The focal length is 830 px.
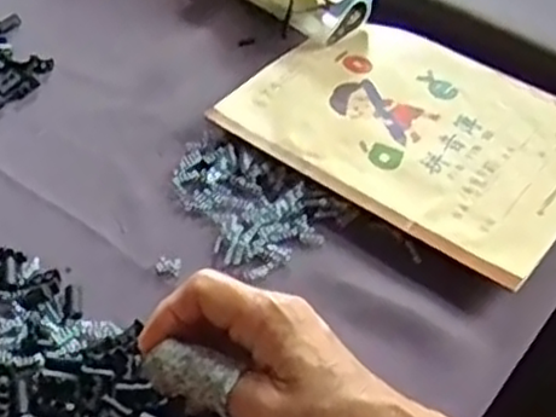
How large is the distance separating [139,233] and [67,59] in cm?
16.8

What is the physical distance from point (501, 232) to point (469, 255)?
2.3 centimetres

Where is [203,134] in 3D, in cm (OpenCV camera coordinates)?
(-4.6, -4.6, 51.1)

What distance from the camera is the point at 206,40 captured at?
0.58 metres

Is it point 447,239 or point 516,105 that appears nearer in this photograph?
point 447,239

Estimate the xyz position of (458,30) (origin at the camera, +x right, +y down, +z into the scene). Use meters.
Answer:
(0.121, -0.119, 0.562)

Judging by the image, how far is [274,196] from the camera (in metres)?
0.48

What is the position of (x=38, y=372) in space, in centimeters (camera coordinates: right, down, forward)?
(-11.7, 8.0, 40.1)

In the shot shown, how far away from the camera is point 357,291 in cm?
44.7

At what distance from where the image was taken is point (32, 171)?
50.1cm

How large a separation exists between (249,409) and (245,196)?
0.17 meters

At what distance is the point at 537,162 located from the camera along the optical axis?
488mm

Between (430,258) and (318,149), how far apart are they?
92mm

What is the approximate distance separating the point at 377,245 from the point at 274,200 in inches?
2.50

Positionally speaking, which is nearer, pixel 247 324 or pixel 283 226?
pixel 247 324

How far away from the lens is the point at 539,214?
0.46 meters

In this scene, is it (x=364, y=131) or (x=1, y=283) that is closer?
(x=1, y=283)

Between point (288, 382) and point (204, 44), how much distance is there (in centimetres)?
30.4

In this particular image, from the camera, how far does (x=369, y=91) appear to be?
0.52m

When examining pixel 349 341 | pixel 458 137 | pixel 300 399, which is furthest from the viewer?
pixel 458 137

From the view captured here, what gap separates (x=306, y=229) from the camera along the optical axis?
0.46m

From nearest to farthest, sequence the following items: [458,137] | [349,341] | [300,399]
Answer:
[300,399], [349,341], [458,137]

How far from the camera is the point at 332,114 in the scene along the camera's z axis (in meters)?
0.51
